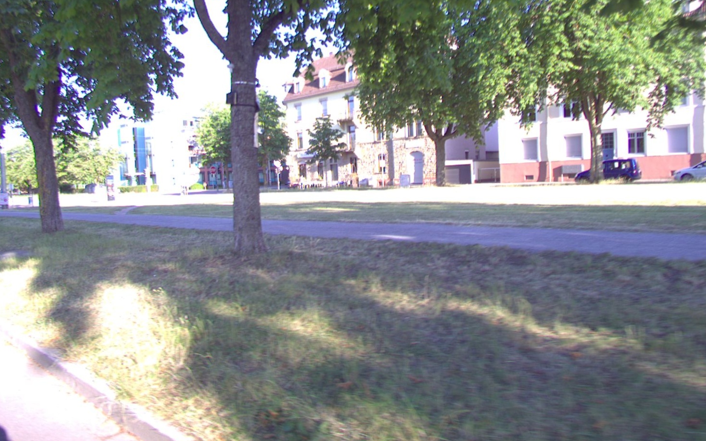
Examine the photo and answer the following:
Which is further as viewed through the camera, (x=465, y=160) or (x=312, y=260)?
(x=465, y=160)

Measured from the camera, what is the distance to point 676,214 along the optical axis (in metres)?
11.2

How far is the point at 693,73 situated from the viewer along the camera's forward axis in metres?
22.9

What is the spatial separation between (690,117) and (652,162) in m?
3.90

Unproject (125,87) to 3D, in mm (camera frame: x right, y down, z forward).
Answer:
(-3673, -2092, 7588)

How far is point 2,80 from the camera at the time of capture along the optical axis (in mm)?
13276

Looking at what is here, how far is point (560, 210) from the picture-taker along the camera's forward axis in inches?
566

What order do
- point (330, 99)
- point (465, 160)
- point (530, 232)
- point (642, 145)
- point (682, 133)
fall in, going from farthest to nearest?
point (330, 99)
point (465, 160)
point (642, 145)
point (682, 133)
point (530, 232)

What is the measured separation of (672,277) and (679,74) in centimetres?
2302

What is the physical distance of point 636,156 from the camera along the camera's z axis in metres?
37.1

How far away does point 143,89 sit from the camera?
933 centimetres

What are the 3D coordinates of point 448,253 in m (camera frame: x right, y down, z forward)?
(1.40, 0.46, 7.04)

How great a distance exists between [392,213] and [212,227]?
5.91 metres

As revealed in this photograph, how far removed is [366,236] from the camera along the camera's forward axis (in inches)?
368

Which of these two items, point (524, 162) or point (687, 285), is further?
point (524, 162)

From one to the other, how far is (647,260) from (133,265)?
745 centimetres

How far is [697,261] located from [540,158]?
126 feet

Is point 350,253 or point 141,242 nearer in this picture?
point 350,253

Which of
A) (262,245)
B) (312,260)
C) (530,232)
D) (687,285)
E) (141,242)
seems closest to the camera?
(687,285)

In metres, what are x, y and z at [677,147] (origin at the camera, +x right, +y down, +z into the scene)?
(23.93, -5.24, 35.34)

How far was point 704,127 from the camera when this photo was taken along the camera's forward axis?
33.9 meters

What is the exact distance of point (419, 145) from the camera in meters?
49.4

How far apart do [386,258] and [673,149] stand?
3719 centimetres
